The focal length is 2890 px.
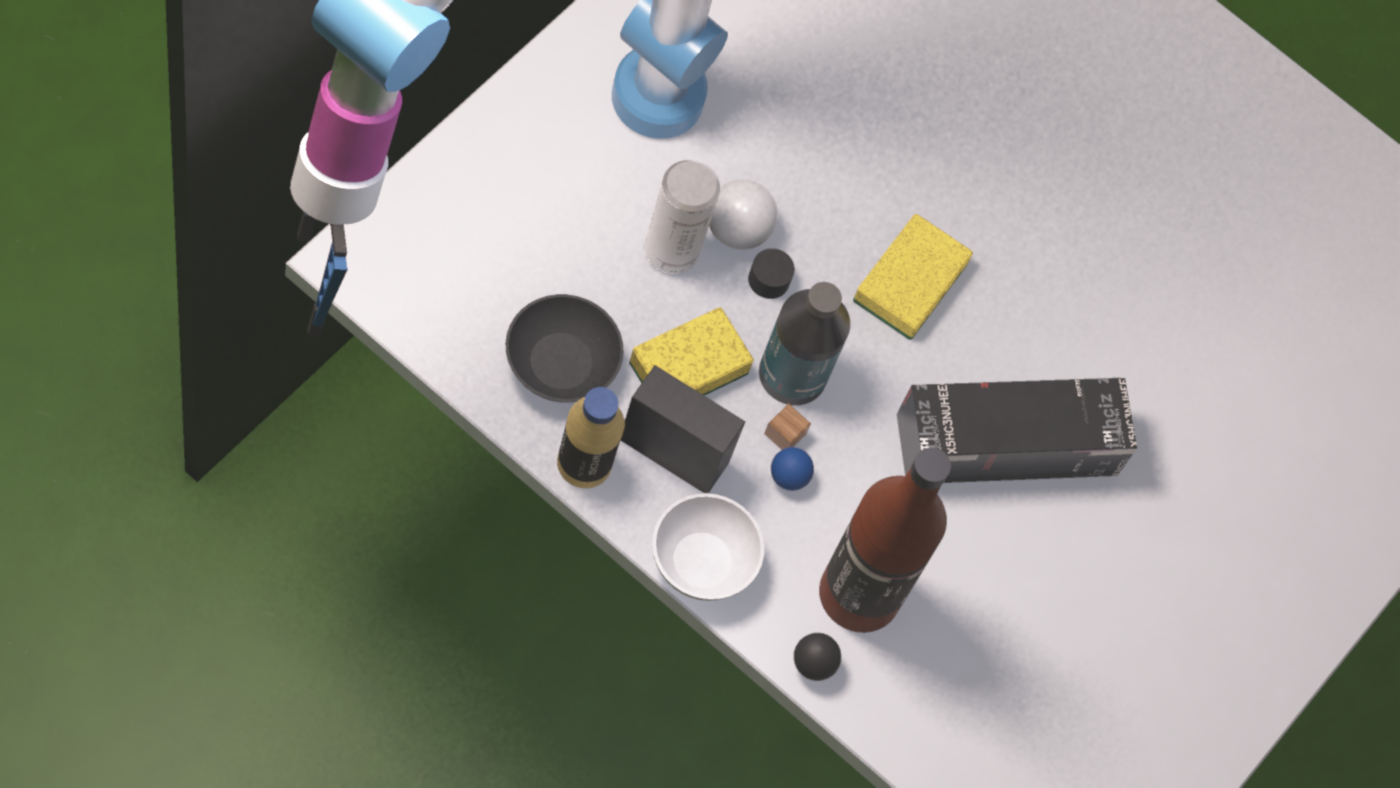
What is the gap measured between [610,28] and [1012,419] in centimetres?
56.3

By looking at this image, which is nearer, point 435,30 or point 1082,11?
point 435,30

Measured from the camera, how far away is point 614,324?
2645mm

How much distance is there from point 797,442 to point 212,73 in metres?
0.624

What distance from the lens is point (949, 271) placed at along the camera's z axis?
2.725 metres

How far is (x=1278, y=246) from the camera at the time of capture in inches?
111.10

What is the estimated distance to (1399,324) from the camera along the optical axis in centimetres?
280.6

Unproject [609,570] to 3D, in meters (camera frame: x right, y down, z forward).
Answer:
(-0.105, 0.205, 3.344)

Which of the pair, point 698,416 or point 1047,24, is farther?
point 1047,24

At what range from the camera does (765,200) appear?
2688 mm

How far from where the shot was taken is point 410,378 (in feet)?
8.688

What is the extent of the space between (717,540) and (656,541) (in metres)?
0.067

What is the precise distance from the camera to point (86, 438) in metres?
3.317

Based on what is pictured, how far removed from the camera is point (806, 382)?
262.8 cm

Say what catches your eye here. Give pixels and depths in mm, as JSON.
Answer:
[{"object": "ball", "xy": [792, 468], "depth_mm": 2606}]

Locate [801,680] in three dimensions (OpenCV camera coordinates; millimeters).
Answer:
(90, 255, 2565)

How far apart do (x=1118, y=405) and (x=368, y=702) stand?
1016 millimetres

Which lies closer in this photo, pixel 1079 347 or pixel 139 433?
pixel 1079 347
